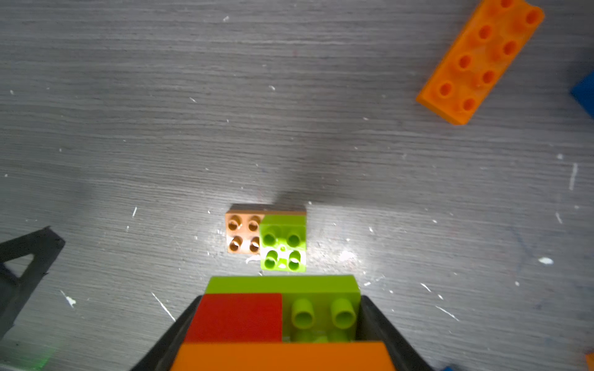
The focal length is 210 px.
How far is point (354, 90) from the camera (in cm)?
14.1
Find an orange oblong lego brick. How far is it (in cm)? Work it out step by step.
Location: (498, 31)
Edge pixels: (456, 38), (503, 72)
Size in pixels = √((503 − 456)² + (72 − 38)²) = 58 px
True size ≈ 3.2 cm
Depth = focal length × true size ÷ size in pixels = 210 × 3.2 ÷ 58 = 11.6 cm
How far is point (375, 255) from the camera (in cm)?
16.0
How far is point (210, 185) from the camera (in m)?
0.168
